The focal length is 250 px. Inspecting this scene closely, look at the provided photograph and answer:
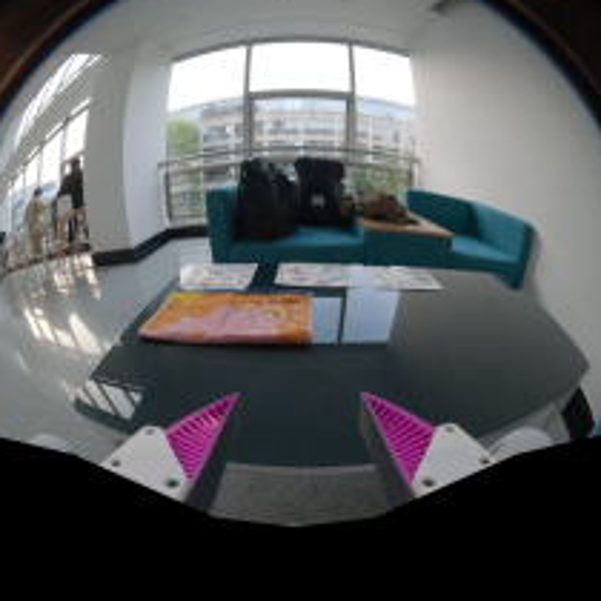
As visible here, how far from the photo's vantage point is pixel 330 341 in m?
0.439

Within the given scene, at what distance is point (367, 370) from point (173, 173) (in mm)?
3360

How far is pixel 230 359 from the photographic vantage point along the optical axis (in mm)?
395

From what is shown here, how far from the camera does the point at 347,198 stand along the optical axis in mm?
1291

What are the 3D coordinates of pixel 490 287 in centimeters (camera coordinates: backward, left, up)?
(-65.0, -63.3, 4.2)

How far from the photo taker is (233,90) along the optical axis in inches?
86.29

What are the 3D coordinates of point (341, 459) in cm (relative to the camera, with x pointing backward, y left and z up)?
(-24.5, -4.9, -18.4)

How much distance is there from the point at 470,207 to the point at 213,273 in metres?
1.840

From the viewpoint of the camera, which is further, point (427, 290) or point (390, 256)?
point (390, 256)

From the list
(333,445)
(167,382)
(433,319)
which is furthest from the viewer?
(433,319)

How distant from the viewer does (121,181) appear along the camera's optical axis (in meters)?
1.870

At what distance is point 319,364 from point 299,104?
3182 millimetres

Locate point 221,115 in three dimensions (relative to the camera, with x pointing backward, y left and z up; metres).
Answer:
(-2.372, 0.970, 2.312)

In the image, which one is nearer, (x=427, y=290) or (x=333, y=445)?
(x=333, y=445)

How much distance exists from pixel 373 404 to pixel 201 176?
329.2 cm

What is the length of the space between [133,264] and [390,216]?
7.960 feet

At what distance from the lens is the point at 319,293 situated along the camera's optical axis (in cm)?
60.0

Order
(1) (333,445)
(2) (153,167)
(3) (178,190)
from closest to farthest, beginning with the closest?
(1) (333,445), (2) (153,167), (3) (178,190)

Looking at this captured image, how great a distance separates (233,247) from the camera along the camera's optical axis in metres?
1.080

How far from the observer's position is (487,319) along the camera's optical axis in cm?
49.2

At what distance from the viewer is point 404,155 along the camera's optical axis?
246.1 cm

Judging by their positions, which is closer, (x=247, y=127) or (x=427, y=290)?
(x=427, y=290)

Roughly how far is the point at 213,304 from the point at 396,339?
0.386m
